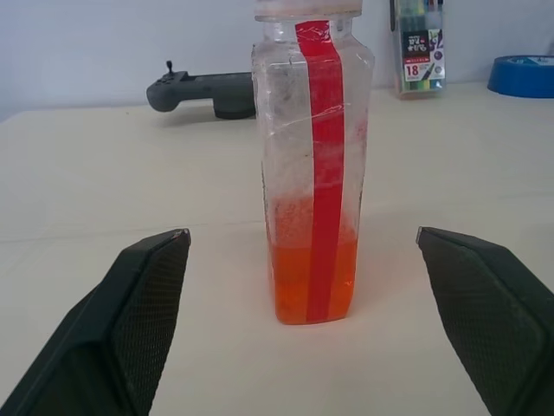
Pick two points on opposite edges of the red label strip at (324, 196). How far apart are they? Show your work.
Actual size ~ 12.6 cm
Endpoints: (318, 21), (328, 309)
Size in the image = sqrt((328 - 318)**2 + (309 - 21)**2) = 288 px
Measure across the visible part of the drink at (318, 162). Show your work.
Actual size ~ 4.2 cm
Endpoints: (261, 162), (365, 162)
Size in the image = 365 - 261 = 104 px
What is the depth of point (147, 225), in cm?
25.5
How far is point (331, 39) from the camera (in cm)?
12.1
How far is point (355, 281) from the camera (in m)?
0.197
